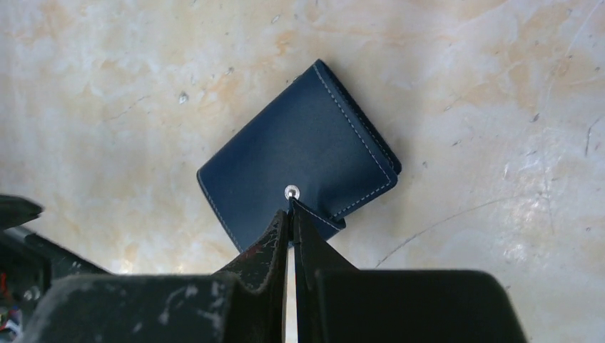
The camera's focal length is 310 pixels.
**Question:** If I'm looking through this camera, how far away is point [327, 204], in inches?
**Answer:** 6 inches.

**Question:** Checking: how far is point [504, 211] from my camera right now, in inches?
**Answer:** 6 inches.

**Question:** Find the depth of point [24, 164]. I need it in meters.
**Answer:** 0.31 meters.

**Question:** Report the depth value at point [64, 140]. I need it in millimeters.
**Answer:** 276 millimeters.

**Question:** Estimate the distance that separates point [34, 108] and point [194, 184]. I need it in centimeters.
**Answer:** 20 centimeters.

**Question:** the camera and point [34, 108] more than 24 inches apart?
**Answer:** No.

